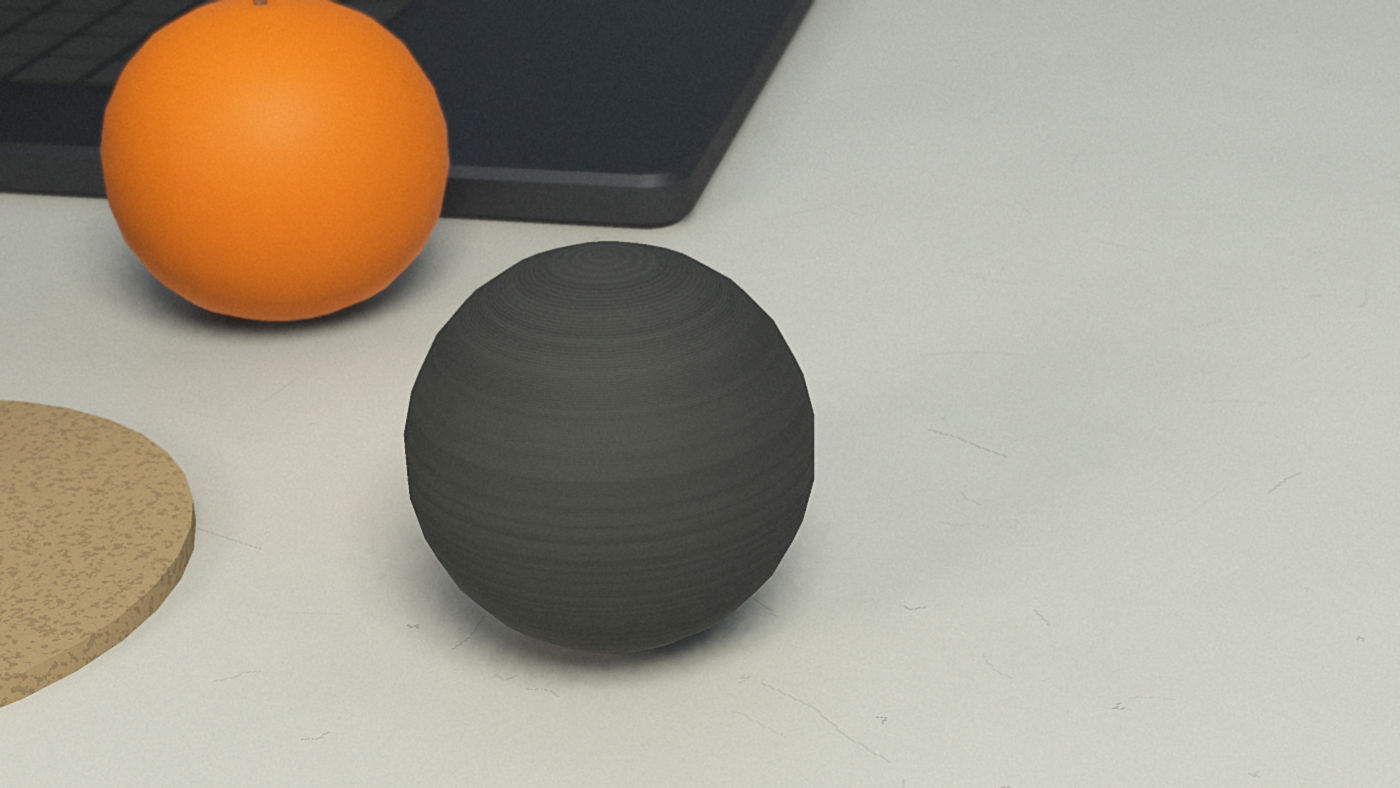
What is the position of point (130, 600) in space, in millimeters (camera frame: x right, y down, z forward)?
(-82, 30, 316)

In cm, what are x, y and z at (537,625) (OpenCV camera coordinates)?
(-2.1, 3.1, 29.0)

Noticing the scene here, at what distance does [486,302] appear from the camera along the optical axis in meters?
0.290

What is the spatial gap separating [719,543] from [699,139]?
20.2 centimetres

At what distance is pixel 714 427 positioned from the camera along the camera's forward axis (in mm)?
279

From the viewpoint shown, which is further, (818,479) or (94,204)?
(94,204)

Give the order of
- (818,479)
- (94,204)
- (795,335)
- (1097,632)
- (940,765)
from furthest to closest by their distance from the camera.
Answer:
(94,204), (795,335), (818,479), (1097,632), (940,765)

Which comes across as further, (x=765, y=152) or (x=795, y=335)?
(x=765, y=152)

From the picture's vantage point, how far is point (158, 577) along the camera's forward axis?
322mm

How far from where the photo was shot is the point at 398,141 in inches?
15.48

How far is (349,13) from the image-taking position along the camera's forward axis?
40.4 cm

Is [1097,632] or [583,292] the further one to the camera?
[1097,632]

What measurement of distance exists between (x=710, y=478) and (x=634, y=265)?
0.102 feet

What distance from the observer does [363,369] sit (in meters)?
0.396

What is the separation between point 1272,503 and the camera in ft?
1.128

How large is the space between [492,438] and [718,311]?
3.4 centimetres

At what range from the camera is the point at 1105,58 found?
1.828 ft

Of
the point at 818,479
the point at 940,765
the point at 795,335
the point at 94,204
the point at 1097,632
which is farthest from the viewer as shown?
the point at 94,204

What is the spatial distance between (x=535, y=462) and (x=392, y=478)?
0.284 ft

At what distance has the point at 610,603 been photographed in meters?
0.283

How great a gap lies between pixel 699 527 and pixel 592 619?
0.064 ft

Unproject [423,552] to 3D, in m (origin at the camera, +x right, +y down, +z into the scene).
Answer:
(-0.042, 0.024, 0.336)

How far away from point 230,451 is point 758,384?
12.0 cm
